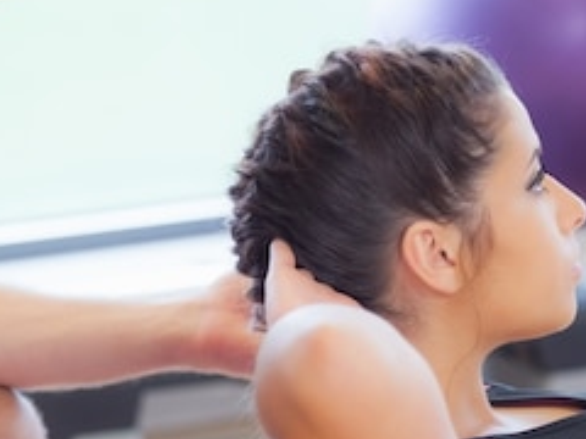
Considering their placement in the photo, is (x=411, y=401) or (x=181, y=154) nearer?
(x=411, y=401)

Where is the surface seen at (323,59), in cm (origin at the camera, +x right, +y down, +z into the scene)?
(2, -13, 296)

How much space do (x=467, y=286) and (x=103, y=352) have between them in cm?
91

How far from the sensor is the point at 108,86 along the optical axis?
28.3 feet

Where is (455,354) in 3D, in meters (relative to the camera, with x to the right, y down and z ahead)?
(0.13, 0.11, 2.88)

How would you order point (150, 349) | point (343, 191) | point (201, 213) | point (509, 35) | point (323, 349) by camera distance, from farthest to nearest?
point (201, 213) > point (509, 35) > point (150, 349) > point (343, 191) > point (323, 349)

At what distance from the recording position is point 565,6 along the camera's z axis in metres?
6.15

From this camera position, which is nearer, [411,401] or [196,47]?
[411,401]

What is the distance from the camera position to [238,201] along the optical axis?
2977 mm

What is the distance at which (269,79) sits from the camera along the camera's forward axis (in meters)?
8.48

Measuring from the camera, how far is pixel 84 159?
8.40 m

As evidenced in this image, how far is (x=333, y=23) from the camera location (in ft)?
27.8

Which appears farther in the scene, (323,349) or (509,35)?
(509,35)

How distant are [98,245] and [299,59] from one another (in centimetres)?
128

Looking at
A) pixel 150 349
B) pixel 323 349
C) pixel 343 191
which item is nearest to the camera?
pixel 323 349

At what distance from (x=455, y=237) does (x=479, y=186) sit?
46mm

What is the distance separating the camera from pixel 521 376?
625 cm

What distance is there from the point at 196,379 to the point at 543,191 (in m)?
3.06

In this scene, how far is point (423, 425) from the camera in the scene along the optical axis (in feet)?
7.84

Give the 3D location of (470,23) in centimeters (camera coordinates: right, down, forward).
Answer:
(29, -33, 615)

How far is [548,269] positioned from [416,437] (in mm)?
513

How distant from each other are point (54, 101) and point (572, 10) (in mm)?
2617

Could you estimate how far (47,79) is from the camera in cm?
855
